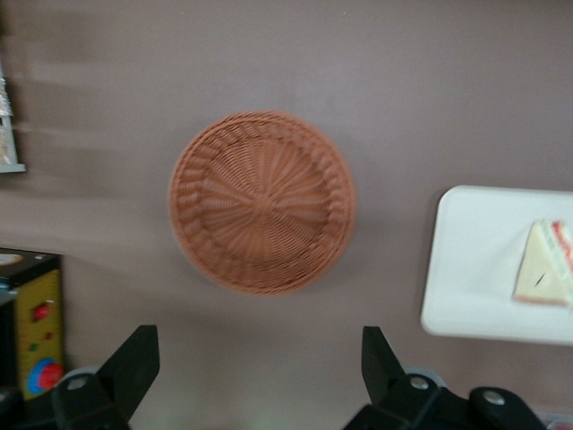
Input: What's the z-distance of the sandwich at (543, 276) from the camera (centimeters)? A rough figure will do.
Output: 60 cm
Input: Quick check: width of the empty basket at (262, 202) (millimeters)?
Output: 292 mm
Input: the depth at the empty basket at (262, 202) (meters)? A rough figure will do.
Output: 0.58 m
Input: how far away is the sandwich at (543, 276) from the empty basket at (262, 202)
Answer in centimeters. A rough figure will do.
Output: 50 cm
